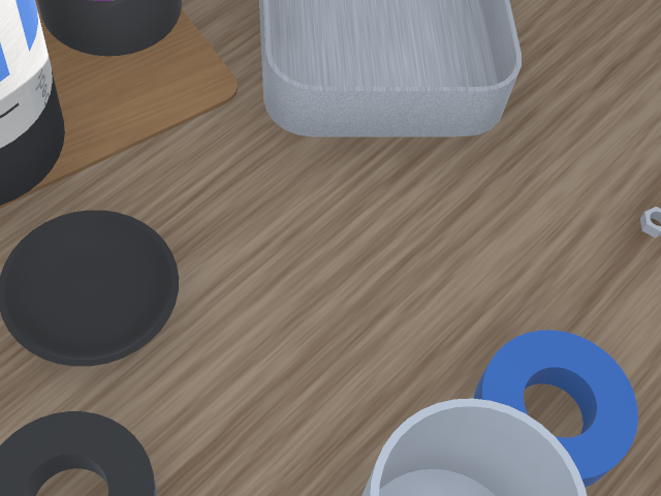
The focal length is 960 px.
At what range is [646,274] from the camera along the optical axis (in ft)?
1.537

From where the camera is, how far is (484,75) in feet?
1.705

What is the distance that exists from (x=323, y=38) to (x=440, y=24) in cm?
6.8

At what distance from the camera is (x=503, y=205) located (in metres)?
0.481

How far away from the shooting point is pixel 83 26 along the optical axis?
485 mm

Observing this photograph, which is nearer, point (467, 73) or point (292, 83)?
point (292, 83)

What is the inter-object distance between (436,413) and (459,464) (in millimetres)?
65

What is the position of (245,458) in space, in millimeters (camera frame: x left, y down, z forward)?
(36, 89, 404)

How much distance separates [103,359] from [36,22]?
0.478 ft

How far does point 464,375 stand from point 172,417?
131mm

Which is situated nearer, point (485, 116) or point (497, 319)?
point (497, 319)

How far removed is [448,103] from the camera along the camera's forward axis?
0.476 metres

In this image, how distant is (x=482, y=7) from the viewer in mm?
544

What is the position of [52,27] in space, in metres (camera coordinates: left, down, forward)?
(0.146, -0.115, 0.500)

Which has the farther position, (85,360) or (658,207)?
(658,207)

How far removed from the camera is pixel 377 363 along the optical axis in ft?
1.415

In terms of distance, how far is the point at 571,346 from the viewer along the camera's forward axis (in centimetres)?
42.3
